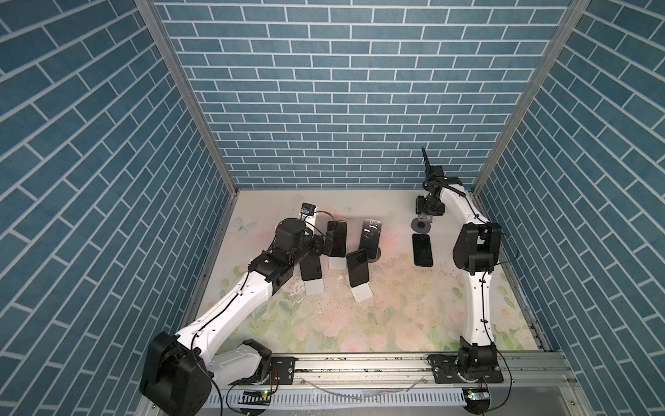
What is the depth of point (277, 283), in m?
0.57
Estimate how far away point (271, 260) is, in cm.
58.6
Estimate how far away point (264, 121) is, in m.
1.01
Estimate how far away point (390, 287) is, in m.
0.93
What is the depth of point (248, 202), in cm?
120.8
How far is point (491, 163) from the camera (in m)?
1.15
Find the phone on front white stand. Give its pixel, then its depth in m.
(358, 278), 0.886 m
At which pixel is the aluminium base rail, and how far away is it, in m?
(389, 380), 0.745 m
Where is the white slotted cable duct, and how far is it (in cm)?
(454, 394), 72.1 cm
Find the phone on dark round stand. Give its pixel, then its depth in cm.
(371, 236), 95.2 cm
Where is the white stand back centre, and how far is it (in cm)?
(338, 263), 97.8 cm
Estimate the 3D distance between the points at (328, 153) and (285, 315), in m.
0.67
